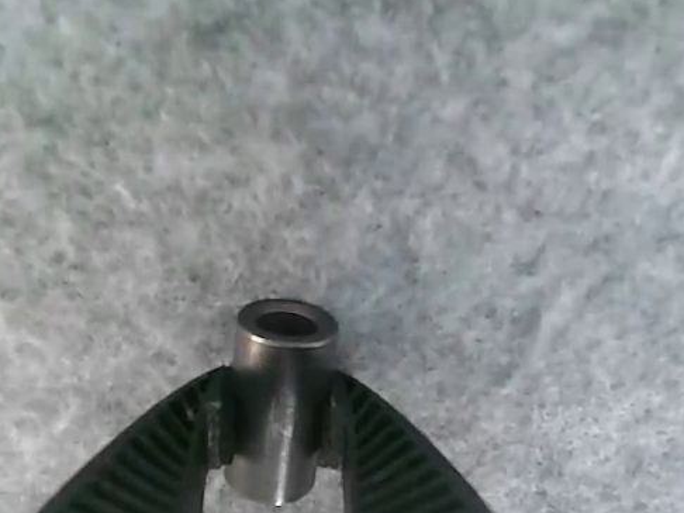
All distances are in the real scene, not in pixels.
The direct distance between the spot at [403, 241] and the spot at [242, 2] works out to 5 centimeters.
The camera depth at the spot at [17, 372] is 13 centimeters.
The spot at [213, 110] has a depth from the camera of 11 centimeters.
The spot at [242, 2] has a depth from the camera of 11 centimeters.
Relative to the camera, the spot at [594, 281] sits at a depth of 13 centimeters.
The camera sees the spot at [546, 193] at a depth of 12 centimeters.
